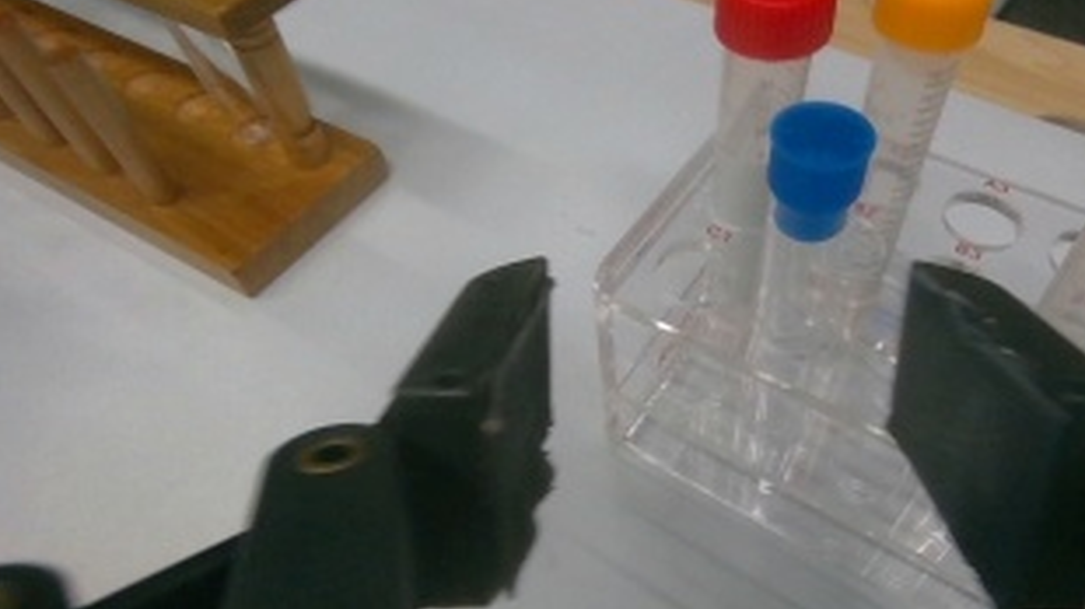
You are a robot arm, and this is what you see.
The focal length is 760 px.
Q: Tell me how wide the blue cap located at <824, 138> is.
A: About 1.4 centimetres
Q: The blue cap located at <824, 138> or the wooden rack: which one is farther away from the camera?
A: The wooden rack
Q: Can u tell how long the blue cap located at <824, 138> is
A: About 2.3 centimetres
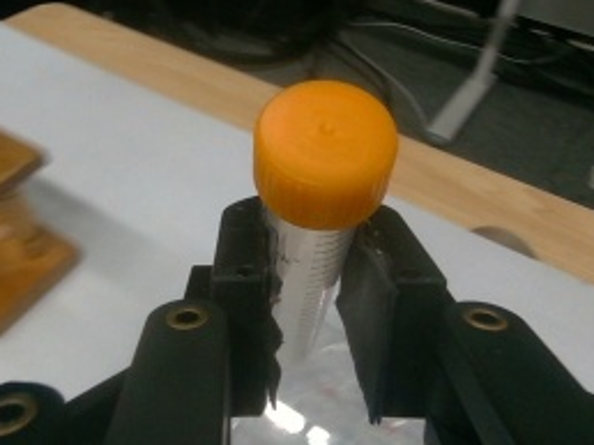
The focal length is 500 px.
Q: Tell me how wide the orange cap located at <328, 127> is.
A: About 2.0 centimetres
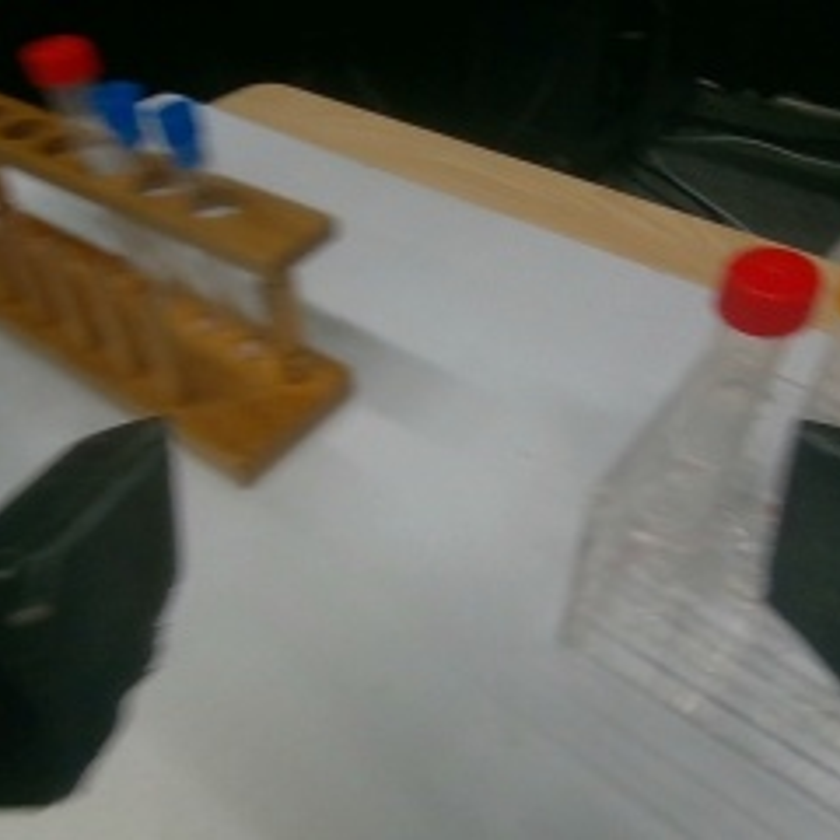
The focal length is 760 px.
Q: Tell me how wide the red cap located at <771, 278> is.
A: About 1.9 centimetres
